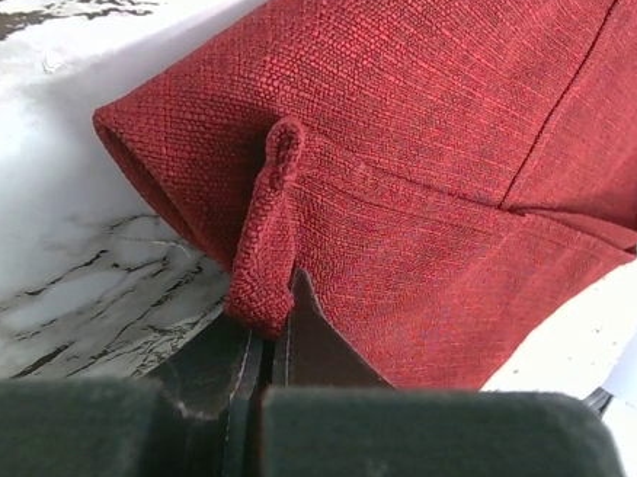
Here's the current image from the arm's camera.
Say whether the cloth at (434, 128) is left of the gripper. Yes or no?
no
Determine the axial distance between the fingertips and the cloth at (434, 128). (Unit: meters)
0.04
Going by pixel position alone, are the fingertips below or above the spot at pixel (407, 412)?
above
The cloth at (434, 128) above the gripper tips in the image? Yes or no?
yes
